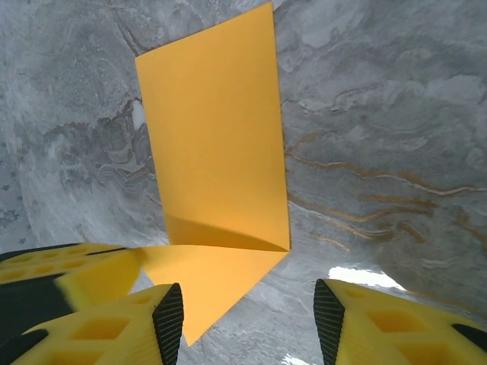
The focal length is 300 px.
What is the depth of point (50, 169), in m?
0.370
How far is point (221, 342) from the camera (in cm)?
18.1
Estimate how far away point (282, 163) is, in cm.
11.8
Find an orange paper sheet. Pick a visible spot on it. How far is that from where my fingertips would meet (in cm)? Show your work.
Where the fingertips would meet: pixel (247, 295), depth ≈ 9.3 cm
Orange paper sheet: pixel (210, 83), depth ≈ 13.5 cm
Ahead = object depth - fingertip depth = 13.5 - 9.3 = 4.2 cm
Right of the fingertips ≈ -1.7 cm
Down from the fingertips ≈ -8.1 cm
Total distance = sqrt(ahead^2 + right^2 + down^2) = sqrt(4.2^2 + (-1.7)^2 + (-8.1)^2) = 9.3 cm
